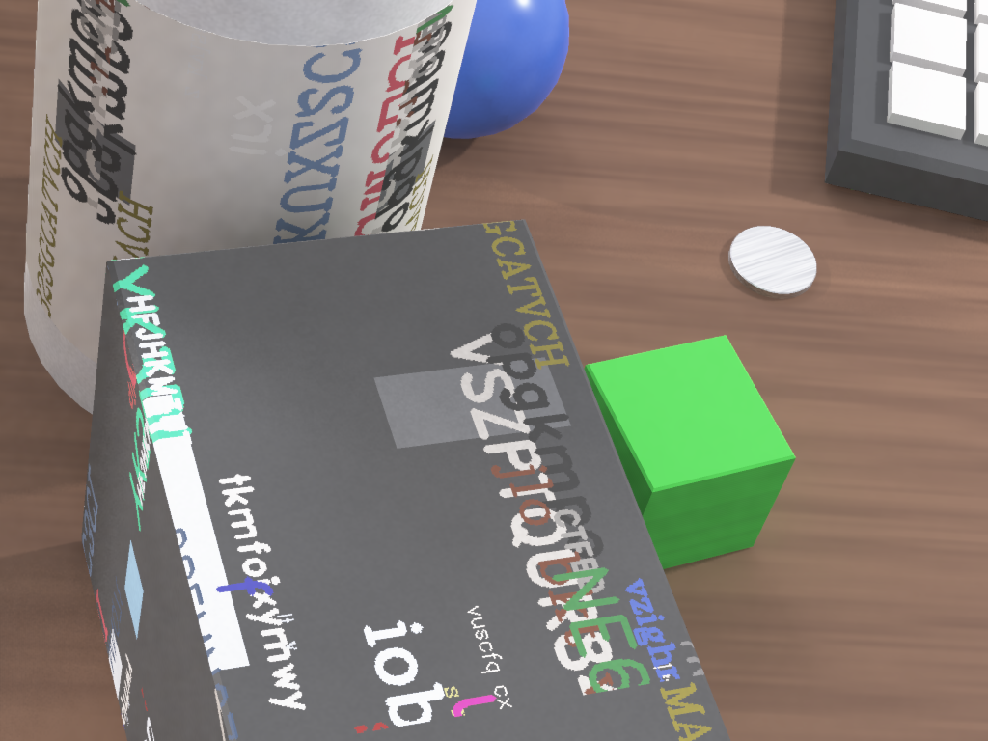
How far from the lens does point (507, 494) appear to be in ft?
1.09

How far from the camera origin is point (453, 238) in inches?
14.19

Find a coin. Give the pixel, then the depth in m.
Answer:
(772, 262), 0.472 m

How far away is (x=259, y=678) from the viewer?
305 millimetres

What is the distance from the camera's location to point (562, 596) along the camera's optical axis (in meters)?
0.32

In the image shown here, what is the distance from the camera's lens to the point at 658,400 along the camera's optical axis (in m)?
0.41

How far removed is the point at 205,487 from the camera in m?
0.32

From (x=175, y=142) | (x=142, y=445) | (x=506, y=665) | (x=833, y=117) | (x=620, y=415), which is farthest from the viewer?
(x=833, y=117)

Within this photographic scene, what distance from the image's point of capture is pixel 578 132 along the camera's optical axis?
48.8cm

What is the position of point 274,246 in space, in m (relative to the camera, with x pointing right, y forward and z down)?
(-0.033, 0.353, -0.019)

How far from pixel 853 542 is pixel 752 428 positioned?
40 mm

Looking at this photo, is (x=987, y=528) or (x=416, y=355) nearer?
(x=416, y=355)

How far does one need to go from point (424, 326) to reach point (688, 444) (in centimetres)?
7.4

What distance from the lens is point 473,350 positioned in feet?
1.14

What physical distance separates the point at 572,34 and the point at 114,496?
18.7 centimetres

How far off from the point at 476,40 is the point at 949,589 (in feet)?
0.45

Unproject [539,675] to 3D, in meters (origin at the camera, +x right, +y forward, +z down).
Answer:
(0.006, 0.314, 0.041)
